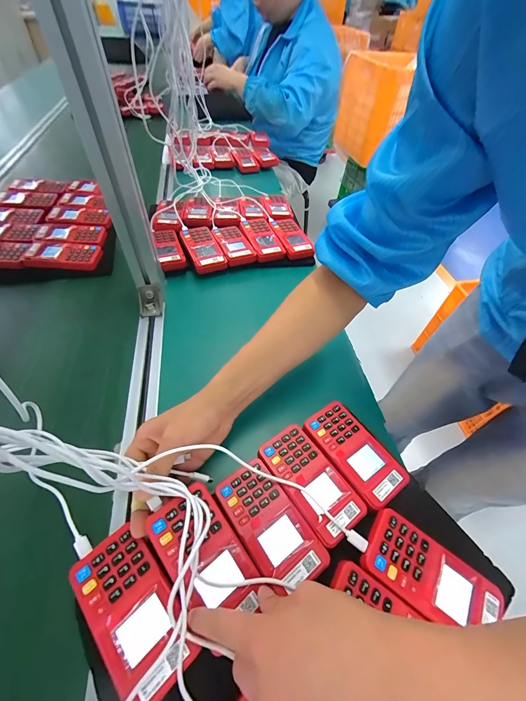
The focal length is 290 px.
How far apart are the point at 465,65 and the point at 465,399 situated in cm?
50.9

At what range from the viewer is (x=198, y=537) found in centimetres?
23.7

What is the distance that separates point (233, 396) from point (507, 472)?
1.598 ft

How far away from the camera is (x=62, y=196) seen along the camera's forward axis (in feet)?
2.062

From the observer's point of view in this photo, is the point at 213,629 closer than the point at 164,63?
Yes

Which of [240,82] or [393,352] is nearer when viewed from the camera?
[240,82]

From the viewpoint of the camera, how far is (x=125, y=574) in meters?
0.251

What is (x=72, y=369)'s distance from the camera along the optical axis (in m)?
0.442

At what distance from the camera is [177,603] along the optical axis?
0.224m

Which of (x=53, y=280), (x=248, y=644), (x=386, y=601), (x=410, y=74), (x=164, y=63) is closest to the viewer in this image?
(x=248, y=644)

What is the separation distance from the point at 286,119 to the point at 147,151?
50.3 cm

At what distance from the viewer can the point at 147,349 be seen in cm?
45.1

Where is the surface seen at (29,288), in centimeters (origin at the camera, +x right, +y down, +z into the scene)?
(-40.6, -10.8, 49.6)

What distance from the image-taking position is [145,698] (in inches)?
8.09

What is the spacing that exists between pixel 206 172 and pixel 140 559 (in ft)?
2.585

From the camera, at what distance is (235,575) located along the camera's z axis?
0.834ft

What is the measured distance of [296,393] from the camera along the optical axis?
0.447m

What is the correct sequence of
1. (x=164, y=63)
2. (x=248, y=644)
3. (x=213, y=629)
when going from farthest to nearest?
(x=164, y=63) > (x=213, y=629) > (x=248, y=644)

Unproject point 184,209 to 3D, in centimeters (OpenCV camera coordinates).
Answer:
(-17.6, -31.5, 63.9)

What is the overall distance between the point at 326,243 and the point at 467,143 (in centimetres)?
14.7

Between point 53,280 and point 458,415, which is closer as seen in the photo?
point 53,280

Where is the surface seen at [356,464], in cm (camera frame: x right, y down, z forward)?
(10.7, 13.0, 32.8)

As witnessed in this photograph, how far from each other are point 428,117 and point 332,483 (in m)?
0.340
